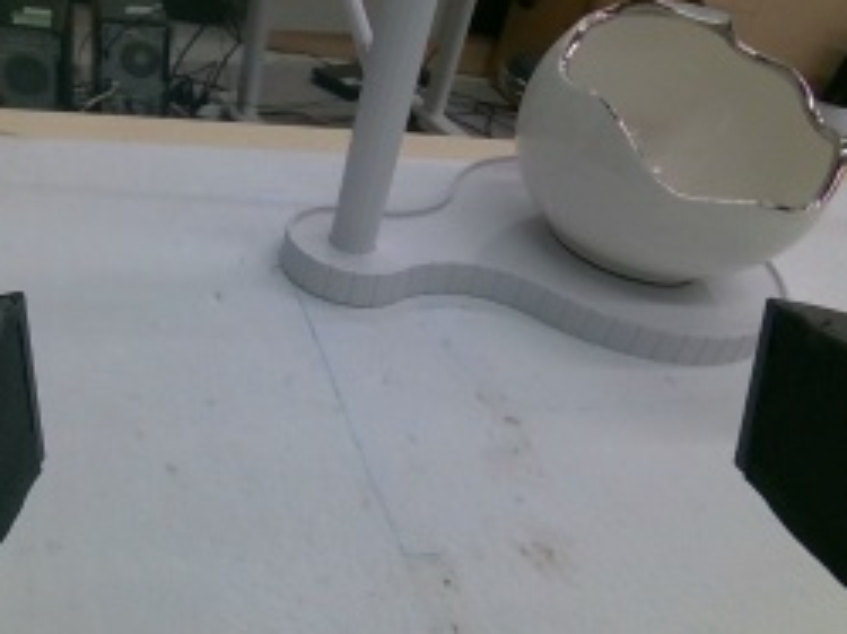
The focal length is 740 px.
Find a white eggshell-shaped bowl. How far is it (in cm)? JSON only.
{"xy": [682, 150], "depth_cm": 38.0}
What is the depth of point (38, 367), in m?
0.25
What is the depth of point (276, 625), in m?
0.19
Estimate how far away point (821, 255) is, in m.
0.43
